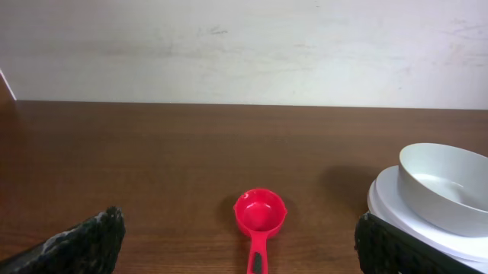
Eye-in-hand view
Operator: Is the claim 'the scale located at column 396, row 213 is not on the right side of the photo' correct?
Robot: no
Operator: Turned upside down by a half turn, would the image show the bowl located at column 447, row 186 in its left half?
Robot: yes
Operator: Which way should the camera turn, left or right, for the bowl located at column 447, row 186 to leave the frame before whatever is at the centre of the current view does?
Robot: left
